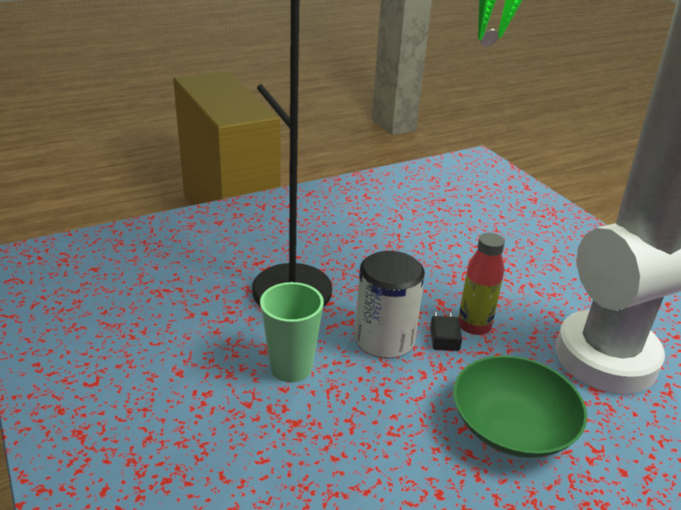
In this image, which is closer: the cup at (291, 334) or the coin at (489, 37)?
the cup
Can you tell if the plug at (445, 333) is closer to the camera than the point at (265, 117)? (Y/N)
Y
Quick one: the bottle at (482, 285) nearer the lens than the point at (166, 205)? (Y/N)
Y
